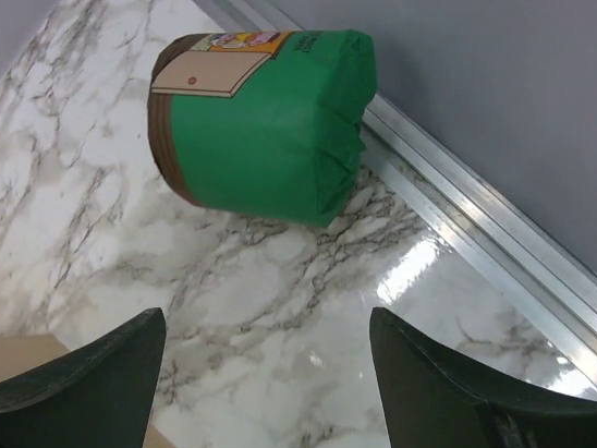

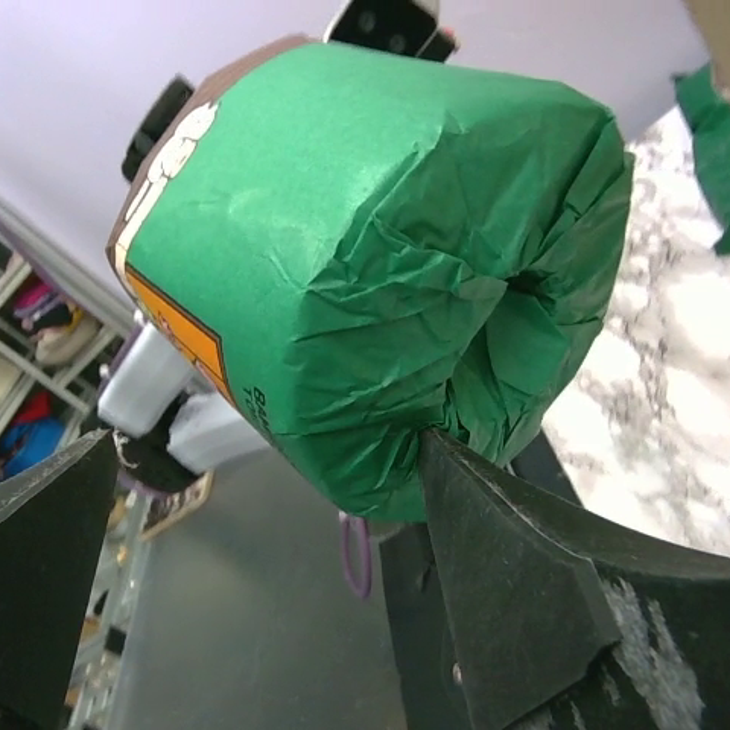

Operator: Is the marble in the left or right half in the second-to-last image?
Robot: left
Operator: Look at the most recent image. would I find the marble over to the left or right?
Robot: right
